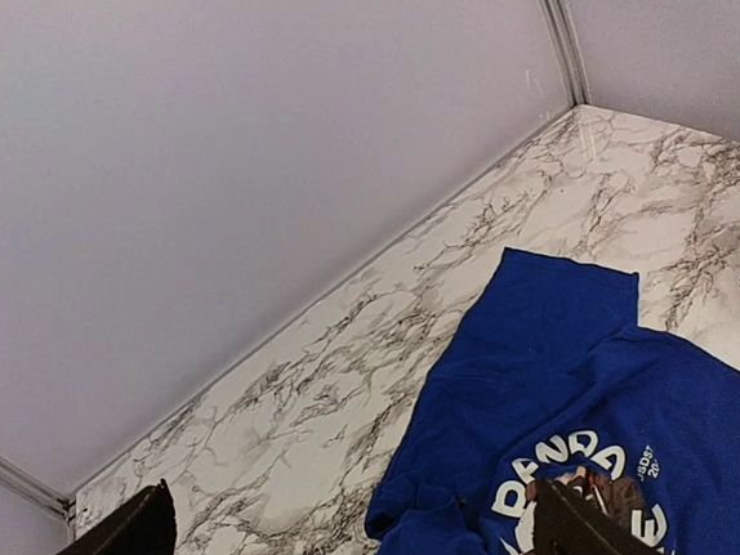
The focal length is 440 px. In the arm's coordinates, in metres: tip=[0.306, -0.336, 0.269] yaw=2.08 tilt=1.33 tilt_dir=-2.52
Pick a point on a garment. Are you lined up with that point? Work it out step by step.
Garment: pixel (551, 385)
Where the gripper would land, going straight down: below the image
Gap right in the image ≈ 0.078 m
Gap up in the image ≈ 0.179 m
Image right, in the arm's axes = (cos(yaw), sin(yaw)) = (cos(2.08), sin(2.08)) = (-0.487, 0.873)
Image up, in the arm's axes = (-sin(yaw), cos(yaw)) = (-0.873, -0.487)
Move = gap right × image right + gap up × image up = 0.078 × (-0.487, 0.873) + 0.179 × (-0.873, -0.487) = (-0.194, -0.019) m
Goal = tip + move = (0.306, -0.336) + (-0.194, -0.019) = (0.112, -0.355) m
Length of the move = √((-0.194)² + (-0.019)²) = 0.195 m
Lined up (within 0.02 m)? 0.195 ≥ 0.02, so no
